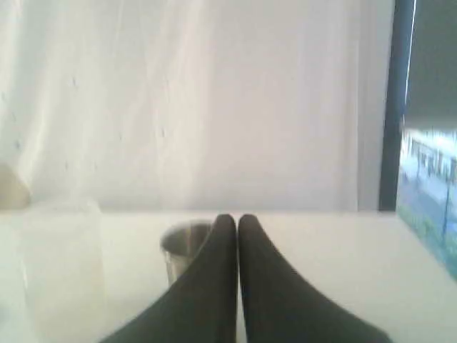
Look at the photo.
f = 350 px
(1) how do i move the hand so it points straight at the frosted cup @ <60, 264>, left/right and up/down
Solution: left by 195mm and down by 191mm
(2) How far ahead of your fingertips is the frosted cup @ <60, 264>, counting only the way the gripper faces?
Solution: 248mm
